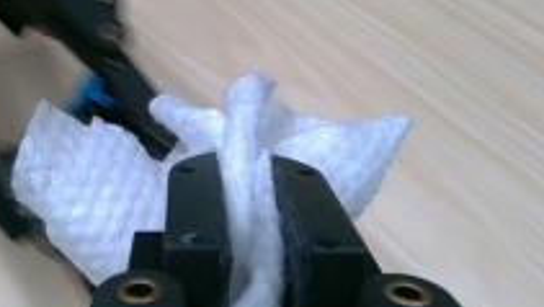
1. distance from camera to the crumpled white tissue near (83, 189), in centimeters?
Approximately 11.1 cm.
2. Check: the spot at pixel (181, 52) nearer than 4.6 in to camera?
no
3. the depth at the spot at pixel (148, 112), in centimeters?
It's 15.4 cm away.
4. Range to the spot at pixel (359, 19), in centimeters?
I'd say 27.9 cm.
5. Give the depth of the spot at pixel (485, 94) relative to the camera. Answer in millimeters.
That's 249 mm.
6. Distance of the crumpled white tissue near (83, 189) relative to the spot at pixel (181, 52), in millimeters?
approx 154 mm
